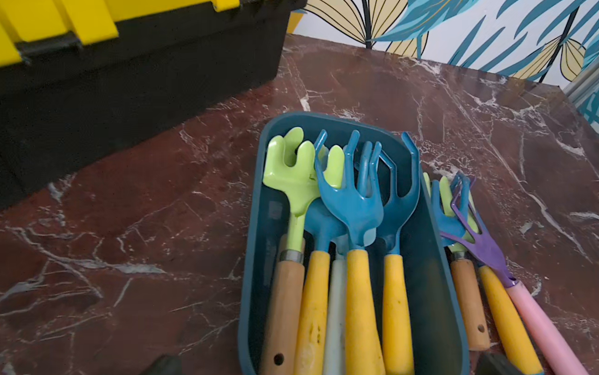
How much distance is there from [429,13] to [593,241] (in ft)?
1.379

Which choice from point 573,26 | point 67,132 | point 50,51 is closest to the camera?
point 50,51

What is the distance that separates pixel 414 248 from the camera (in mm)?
286

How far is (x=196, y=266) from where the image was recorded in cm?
27.3

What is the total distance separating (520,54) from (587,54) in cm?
16.8

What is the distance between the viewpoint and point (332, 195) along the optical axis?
272mm

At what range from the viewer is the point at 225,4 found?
25.7 centimetres

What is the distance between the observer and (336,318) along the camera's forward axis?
23.9 cm

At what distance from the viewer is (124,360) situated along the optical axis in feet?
0.744

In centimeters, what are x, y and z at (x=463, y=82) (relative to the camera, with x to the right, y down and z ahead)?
(31.6, -18.8, 56.7)

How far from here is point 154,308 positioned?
0.249m

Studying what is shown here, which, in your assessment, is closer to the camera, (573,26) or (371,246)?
(371,246)

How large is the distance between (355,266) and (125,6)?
9.14 inches

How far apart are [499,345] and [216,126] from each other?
1.216 ft

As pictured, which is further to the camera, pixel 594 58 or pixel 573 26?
pixel 594 58

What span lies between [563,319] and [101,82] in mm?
505

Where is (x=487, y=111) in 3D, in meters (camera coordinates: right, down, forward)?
(0.342, -0.129, 0.532)

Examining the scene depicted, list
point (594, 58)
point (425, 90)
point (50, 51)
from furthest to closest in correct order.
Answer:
point (594, 58)
point (425, 90)
point (50, 51)

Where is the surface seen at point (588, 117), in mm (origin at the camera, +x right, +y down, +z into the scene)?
(674, -152, 658)

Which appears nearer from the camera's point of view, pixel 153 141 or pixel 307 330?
pixel 307 330

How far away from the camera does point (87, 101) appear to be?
9.95 inches

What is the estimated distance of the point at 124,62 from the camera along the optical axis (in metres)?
0.251

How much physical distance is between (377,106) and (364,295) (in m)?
0.303
